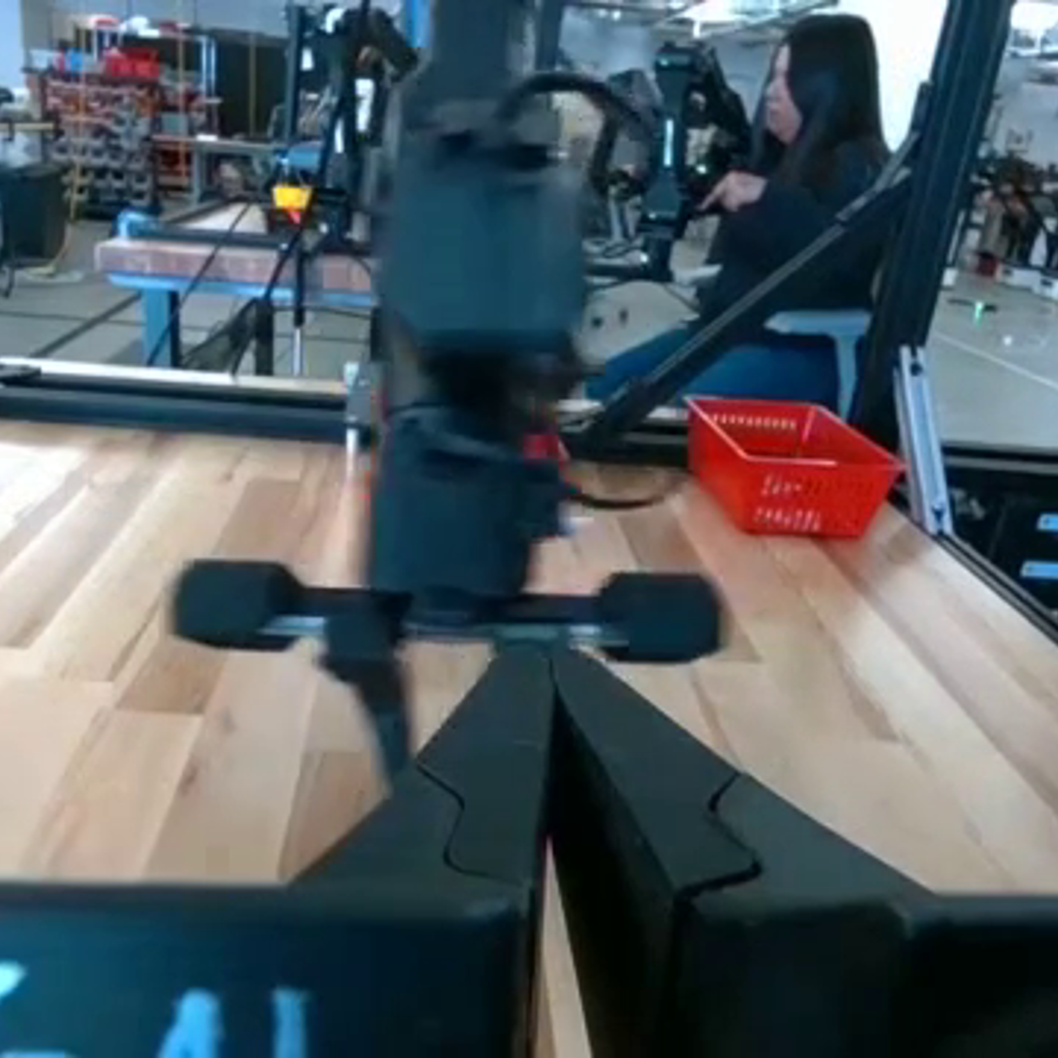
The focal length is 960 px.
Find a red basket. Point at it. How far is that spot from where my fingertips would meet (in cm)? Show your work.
Where the fingertips would meet: at (558, 706), depth ~ 11.0 cm
Red basket: at (794, 471), depth ~ 62.8 cm
Ahead = object depth - fingertip depth = 62.8 - 11.0 = 51.8 cm
Right of the fingertips ~ 20.4 cm
Down from the fingertips ~ -6.4 cm
Straight-line distance = sqrt(ahead**2 + right**2 + down**2) = sqrt(51.8**2 + 20.4**2 + (-6.4)**2) = 56.0 cm
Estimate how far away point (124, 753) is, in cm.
38.3
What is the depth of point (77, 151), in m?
4.032
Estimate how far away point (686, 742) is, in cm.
8.0
